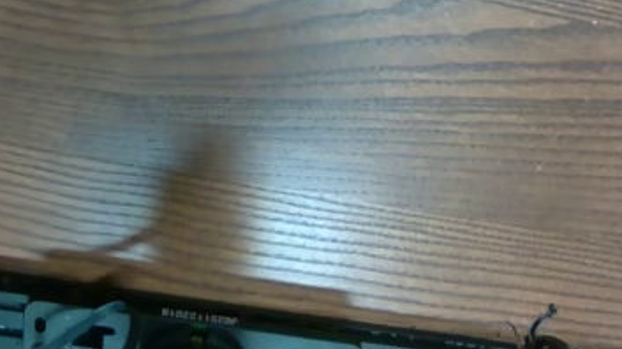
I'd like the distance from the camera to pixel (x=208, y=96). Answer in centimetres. Roughly 30.0 cm.
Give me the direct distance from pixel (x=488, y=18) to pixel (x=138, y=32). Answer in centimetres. Roughly 17.9 cm.
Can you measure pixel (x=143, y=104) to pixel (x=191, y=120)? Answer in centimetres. Roughly 2.7 cm.
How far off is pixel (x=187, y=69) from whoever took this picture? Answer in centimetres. Roughly 29.3 cm.
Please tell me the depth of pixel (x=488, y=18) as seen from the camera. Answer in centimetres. Roughly 30.0 cm.
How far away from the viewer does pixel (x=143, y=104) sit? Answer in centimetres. Roughly 29.8 cm.
